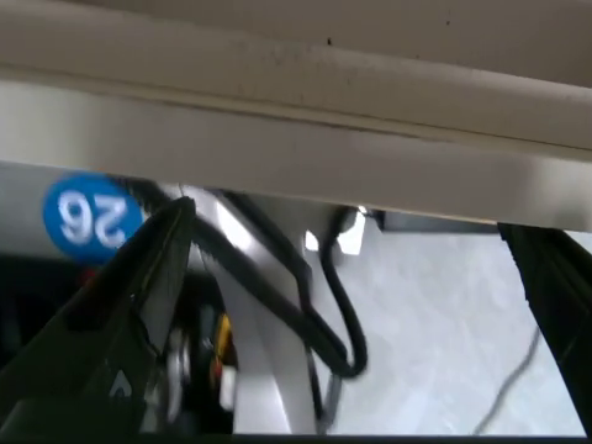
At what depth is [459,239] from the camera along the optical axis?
63.5 cm

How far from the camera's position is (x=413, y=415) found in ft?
2.680

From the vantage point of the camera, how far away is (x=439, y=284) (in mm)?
674

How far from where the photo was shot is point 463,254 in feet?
2.140

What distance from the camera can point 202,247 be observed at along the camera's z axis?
1.231 feet

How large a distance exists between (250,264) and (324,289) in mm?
265

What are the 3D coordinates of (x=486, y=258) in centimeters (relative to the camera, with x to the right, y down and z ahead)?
(31.8, 6.1, 65.3)

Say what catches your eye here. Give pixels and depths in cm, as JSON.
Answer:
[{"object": "round blue sticker", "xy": [84, 217], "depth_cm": 37.5}]

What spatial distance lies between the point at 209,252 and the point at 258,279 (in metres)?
0.056

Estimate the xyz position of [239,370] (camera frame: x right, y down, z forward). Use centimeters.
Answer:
(-6.4, 16.9, 46.1)

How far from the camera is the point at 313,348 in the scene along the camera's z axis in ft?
1.470

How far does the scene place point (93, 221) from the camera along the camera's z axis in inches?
14.83

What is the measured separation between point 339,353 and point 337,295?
0.523 feet

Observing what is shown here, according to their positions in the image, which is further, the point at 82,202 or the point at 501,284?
the point at 501,284

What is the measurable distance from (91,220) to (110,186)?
0.040 meters

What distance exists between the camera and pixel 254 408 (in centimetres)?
48.3

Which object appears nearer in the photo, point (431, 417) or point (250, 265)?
point (250, 265)

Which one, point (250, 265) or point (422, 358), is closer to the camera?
point (250, 265)
